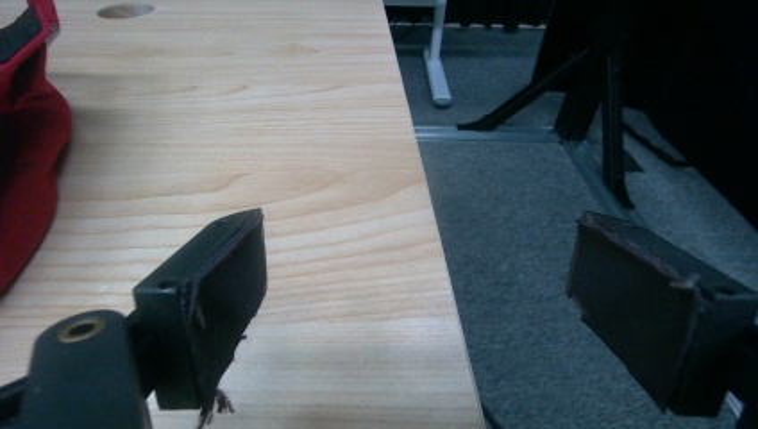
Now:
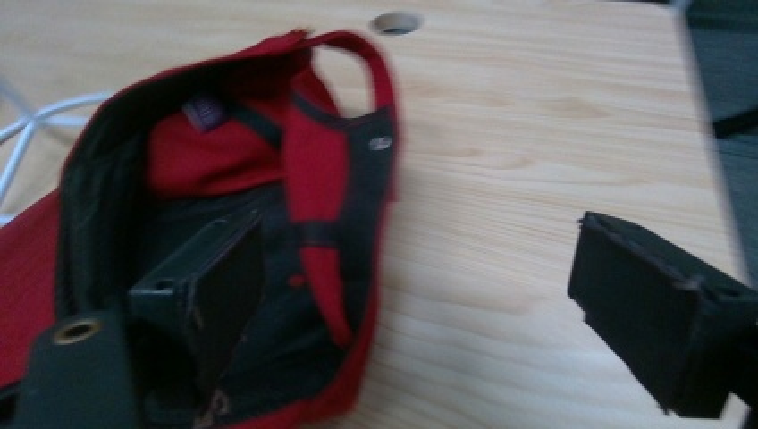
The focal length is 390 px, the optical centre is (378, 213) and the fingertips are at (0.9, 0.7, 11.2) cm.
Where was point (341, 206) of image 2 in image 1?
out of view
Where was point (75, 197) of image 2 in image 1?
out of view
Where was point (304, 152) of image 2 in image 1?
out of view
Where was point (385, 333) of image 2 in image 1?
[58, 238]
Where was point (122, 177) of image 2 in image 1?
out of view
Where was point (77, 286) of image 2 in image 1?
out of view
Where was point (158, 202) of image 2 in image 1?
out of view
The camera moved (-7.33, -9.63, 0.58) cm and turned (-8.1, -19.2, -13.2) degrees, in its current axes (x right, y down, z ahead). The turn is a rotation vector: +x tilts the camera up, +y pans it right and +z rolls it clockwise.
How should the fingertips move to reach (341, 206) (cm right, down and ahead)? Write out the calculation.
Same point in image 1: out of view, so can't triangulate
Depth ≈ 18.8 cm
Right of the camera = (x - centre x) * depth / focal length = (341 - 378) * 18.8 / 390 = -1.8 cm
Down from the camera = (y - centre y) * depth / focal length = (206 - 213) * 18.8 / 390 = -0.3 cm
From the fingertips = (right, down, depth) - fingertips = (-1.8, -0.3, 18.8) - (0.9, 0.7, 11.2) = (-2.7, -1.0, 7.6) cm
Would closing now pinch that exact spot? no
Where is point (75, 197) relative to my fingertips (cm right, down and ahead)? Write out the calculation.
Same point in image 1: out of view, so can't triangulate
Depth ≈ 19.5 cm
Right of the camera ≈ -15.3 cm
Down from the camera ≈ -0.8 cm
From the fingertips = (right, down, depth) - fingertips = (-15.3, -0.8, 19.5) - (0.9, 0.7, 11.2) = (-16.2, -1.5, 8.3) cm
Would closing now pinch that exact spot? no
